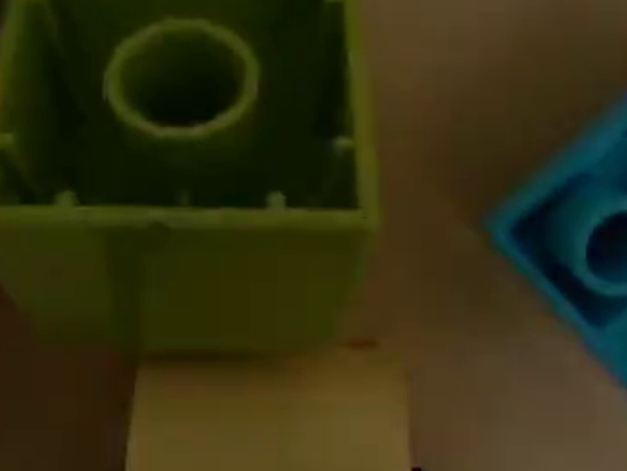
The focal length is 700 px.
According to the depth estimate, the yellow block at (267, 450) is 7.3 cm from the camera.
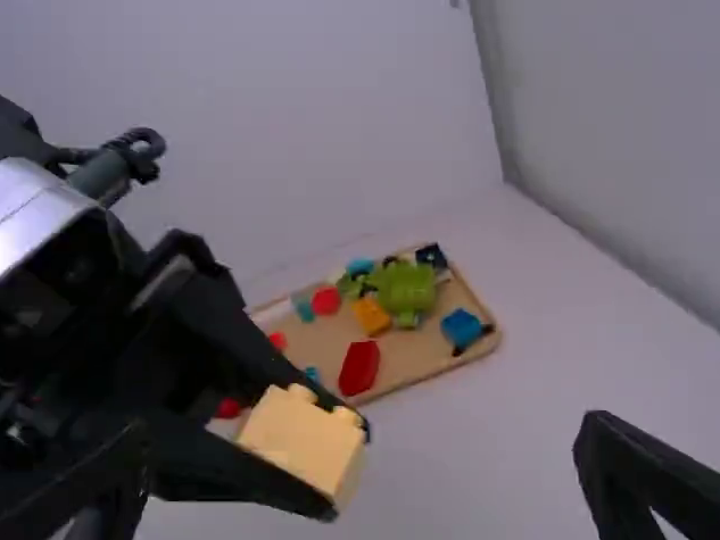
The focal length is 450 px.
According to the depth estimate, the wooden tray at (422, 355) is 49.6 cm from the camera.
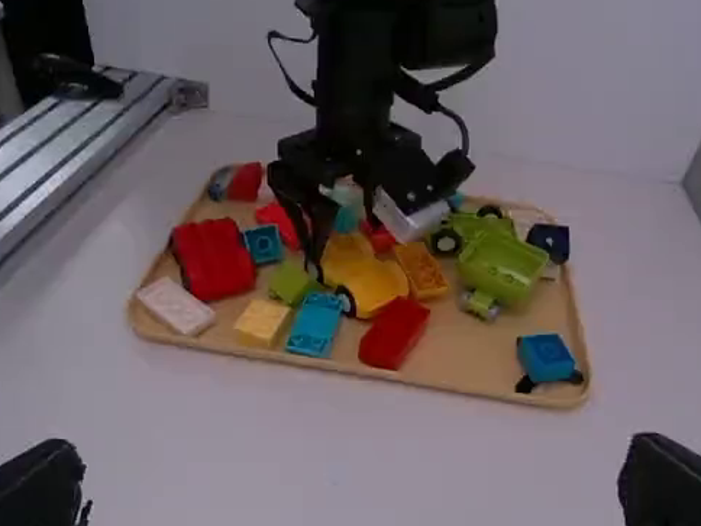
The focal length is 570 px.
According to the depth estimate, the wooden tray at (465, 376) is 44.8 cm from the camera.
